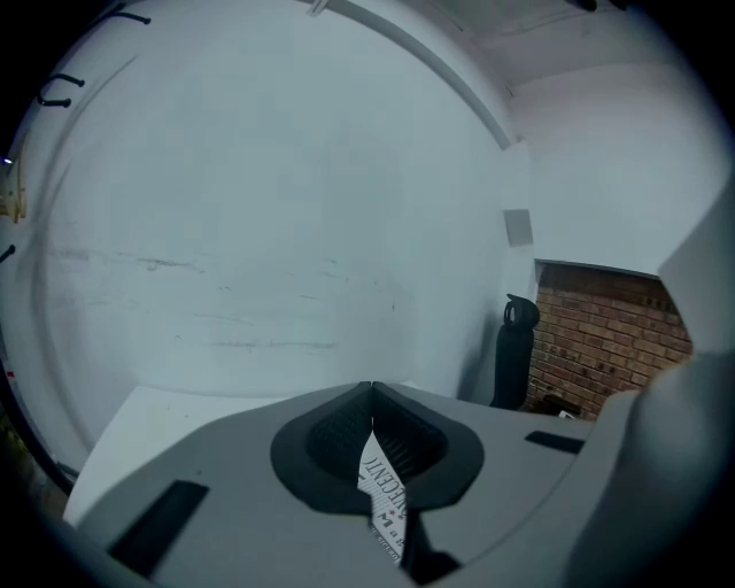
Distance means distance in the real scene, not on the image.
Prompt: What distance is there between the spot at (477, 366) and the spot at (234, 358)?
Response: 115.4 cm

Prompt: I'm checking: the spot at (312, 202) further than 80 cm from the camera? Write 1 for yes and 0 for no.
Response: 0

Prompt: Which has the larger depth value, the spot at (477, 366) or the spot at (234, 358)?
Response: the spot at (477, 366)

